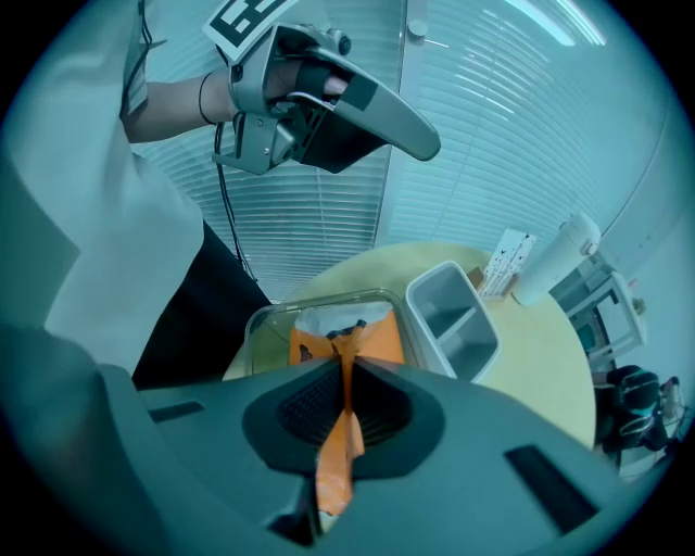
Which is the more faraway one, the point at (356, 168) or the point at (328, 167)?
point at (356, 168)
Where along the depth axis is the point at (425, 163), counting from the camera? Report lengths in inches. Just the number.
11.7
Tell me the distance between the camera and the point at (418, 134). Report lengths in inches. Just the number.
3.3
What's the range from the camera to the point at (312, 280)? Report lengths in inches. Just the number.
10.4
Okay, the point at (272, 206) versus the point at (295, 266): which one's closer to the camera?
point at (272, 206)
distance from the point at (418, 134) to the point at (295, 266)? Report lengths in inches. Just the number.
23.5
